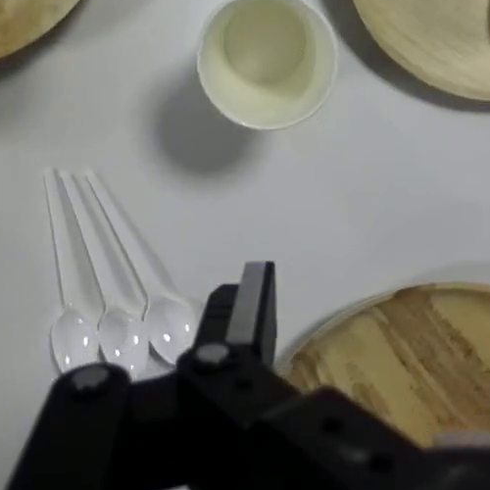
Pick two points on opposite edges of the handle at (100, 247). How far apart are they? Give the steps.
True size ≈ 12.0 cm
Edges: (65, 172), (133, 317)
Apparent size = sqrt((133 - 65)^2 + (317 - 172)^2) = 160 px
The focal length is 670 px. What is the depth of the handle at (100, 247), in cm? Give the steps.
Depth = focal length * true size / apparent size = 670 * 12.0 / 160 = 50.2 cm
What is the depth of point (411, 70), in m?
0.45
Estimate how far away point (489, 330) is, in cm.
54.5
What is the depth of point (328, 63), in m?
0.40
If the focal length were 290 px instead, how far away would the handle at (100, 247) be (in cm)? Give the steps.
Depth = focal length * true size / apparent size = 290 * 12.0 / 160 = 21.8 cm
